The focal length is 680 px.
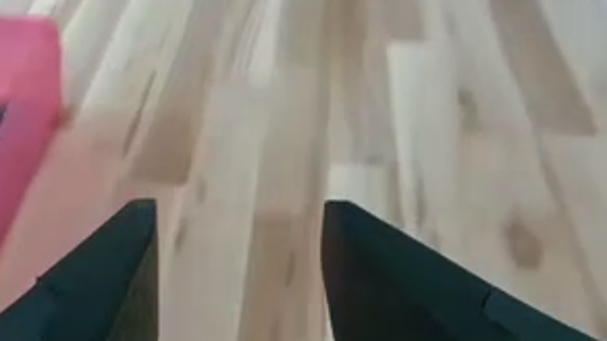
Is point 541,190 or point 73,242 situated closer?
point 73,242

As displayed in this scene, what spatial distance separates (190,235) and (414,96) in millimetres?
197

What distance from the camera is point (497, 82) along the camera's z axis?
1.655ft

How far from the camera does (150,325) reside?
9.3 cm

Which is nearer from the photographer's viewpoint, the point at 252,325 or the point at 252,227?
the point at 252,325

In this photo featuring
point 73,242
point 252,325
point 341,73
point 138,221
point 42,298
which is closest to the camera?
point 42,298

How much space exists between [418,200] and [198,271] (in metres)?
0.14

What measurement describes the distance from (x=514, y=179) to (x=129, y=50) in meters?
0.29

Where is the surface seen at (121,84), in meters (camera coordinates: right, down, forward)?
(-0.135, -0.064, 0.484)

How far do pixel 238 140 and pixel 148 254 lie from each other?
35.9 centimetres

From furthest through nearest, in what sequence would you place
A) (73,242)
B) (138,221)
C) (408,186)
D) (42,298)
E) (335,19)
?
(335,19) > (408,186) > (73,242) > (138,221) > (42,298)

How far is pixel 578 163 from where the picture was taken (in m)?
0.45

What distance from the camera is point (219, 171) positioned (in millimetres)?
423

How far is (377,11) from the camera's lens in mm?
567

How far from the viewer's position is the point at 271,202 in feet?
1.33

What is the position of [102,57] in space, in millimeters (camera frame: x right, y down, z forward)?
(-157, -88, 507)

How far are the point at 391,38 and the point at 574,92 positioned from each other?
13.4 centimetres

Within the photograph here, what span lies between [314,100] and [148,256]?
39.8cm

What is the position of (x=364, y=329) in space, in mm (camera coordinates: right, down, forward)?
(8, 21, 92)

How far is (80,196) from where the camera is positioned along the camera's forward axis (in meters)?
0.40

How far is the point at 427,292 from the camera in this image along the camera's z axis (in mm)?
79

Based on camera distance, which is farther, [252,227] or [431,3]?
[431,3]

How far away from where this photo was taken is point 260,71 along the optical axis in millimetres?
501
